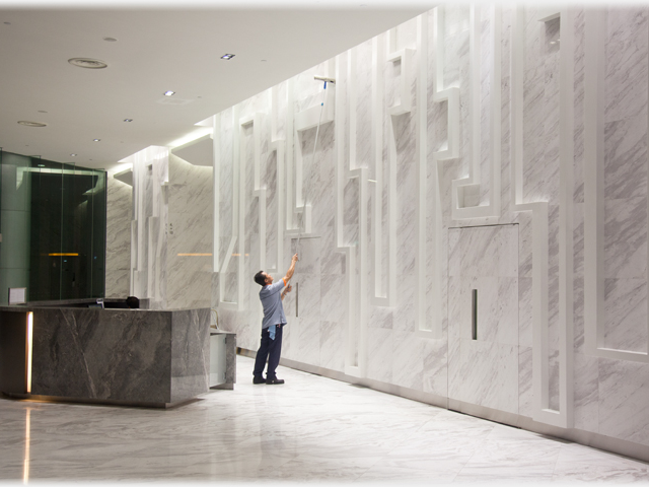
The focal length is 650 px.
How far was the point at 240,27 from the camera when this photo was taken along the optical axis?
7.28 m

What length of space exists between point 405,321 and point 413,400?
0.96m

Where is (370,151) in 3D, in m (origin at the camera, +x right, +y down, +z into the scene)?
(0.62, -1.23, 8.69)

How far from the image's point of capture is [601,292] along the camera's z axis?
554cm

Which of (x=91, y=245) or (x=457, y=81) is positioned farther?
(x=91, y=245)

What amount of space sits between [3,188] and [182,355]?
11.4 meters

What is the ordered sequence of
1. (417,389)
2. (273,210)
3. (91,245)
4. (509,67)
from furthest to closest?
(91,245)
(273,210)
(417,389)
(509,67)

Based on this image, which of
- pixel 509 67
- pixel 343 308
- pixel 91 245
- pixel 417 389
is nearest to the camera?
pixel 509 67

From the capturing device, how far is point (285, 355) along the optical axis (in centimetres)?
1058

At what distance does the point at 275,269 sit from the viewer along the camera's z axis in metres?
10.7

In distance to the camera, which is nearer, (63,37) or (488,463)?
(488,463)

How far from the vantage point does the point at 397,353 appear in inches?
319

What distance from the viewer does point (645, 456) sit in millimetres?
5209

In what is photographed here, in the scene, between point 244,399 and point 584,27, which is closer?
point 584,27

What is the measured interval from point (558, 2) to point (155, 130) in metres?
8.80

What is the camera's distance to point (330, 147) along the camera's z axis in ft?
31.6

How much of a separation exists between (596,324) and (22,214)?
15.2 metres

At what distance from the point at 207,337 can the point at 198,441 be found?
82.5 inches

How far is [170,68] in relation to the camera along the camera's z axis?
876 cm

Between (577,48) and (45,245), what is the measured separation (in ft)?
49.6

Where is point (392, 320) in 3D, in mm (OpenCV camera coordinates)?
(868, 970, 8180)

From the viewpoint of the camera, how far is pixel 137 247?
1700 cm

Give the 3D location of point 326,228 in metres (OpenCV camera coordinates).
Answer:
(0.02, -0.22, 9.67)
